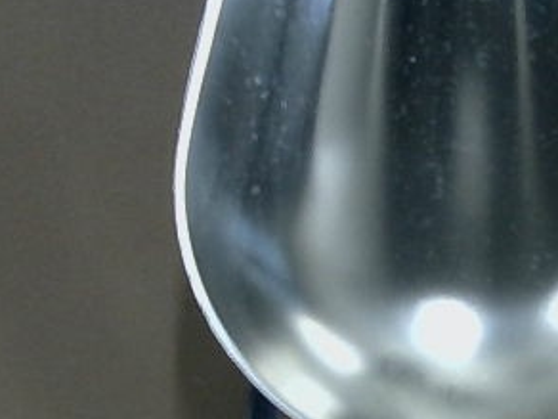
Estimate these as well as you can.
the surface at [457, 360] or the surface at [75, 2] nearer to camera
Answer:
the surface at [457, 360]
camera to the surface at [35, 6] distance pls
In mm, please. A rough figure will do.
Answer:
approx. 194 mm
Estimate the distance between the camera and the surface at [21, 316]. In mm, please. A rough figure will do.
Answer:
approx. 189 mm
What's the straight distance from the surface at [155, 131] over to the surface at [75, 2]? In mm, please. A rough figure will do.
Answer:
approx. 31 mm
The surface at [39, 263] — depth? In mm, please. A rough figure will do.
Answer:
approx. 190 mm
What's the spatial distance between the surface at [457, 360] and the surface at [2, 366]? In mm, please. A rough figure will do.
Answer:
approx. 96 mm
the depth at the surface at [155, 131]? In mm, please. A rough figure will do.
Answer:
approx. 190 mm
